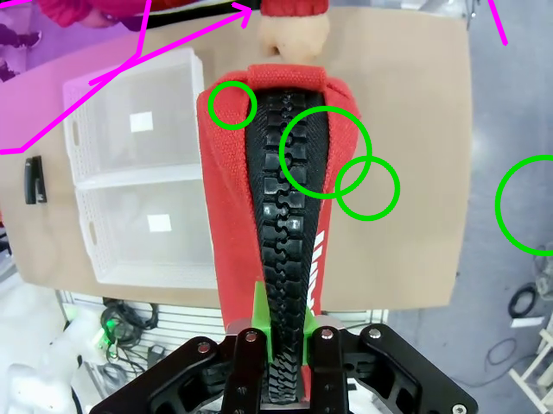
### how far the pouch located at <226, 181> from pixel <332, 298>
57.5 centimeters

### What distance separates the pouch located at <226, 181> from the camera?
10.1 centimeters

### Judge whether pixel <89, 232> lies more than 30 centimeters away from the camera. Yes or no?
Yes

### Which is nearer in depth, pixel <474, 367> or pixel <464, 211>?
Pixel <464, 211>

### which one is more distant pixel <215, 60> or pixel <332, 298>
Pixel <332, 298>

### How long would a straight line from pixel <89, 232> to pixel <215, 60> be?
42.7 centimeters

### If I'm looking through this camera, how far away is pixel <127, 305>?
85.0 centimeters

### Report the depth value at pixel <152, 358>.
86.1 centimeters

